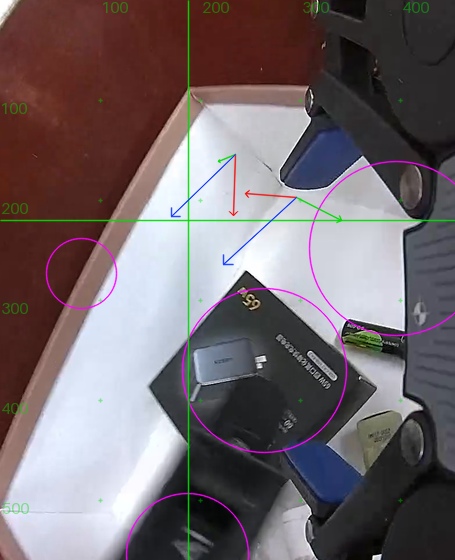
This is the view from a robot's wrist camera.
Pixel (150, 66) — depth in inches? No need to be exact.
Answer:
12 inches.
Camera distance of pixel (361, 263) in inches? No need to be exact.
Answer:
12 inches.
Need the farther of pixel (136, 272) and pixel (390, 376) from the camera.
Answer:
Pixel (136, 272).
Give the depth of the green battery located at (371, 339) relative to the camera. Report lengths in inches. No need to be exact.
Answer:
11 inches.
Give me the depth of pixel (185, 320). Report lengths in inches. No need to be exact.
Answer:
14 inches.
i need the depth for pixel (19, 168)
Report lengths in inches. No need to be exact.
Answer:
10 inches.
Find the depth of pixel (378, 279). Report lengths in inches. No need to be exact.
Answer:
12 inches.
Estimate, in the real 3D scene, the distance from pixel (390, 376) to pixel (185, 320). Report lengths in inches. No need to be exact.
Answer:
7 inches.
